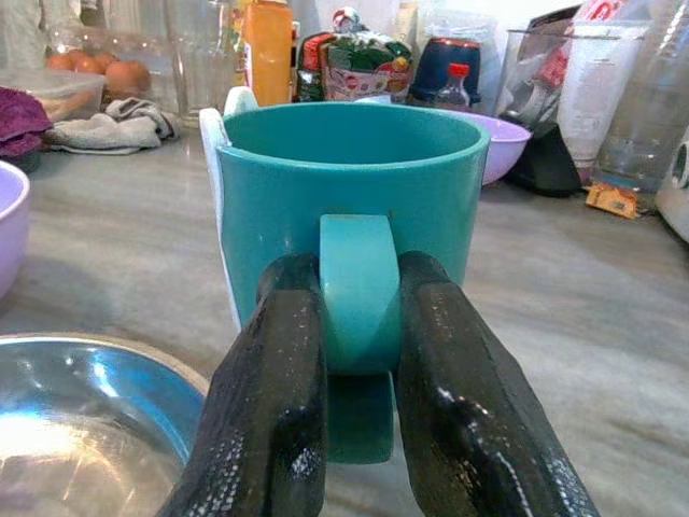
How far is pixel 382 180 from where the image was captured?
0.10m

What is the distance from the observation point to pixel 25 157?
1.279ft

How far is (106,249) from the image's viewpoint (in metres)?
0.29

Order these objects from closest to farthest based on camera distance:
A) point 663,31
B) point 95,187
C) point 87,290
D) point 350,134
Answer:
point 350,134, point 87,290, point 95,187, point 663,31

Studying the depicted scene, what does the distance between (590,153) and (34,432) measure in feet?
1.75

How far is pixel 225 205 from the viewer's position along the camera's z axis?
118mm

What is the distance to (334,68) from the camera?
499 mm

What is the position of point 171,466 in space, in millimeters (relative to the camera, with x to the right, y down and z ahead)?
(-55, 69, 137)

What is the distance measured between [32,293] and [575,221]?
42.3 cm

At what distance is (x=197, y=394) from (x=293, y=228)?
8.0 centimetres

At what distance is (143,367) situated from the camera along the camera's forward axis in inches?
6.17

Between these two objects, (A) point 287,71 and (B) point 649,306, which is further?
(A) point 287,71

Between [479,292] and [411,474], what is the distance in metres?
0.22

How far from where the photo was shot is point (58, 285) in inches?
9.62

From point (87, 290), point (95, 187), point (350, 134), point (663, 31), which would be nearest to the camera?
point (350, 134)

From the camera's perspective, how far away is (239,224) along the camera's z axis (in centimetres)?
11.5

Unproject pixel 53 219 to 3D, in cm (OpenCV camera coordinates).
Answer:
(-21.4, -2.3, 31.7)

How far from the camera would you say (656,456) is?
0.581ft

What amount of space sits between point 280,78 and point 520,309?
0.37m

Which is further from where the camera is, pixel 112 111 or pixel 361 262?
pixel 112 111

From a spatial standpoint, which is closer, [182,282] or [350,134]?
[350,134]

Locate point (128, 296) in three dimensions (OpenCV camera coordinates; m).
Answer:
(-0.121, 0.026, 0.242)

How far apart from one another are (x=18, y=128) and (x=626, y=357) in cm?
48.2
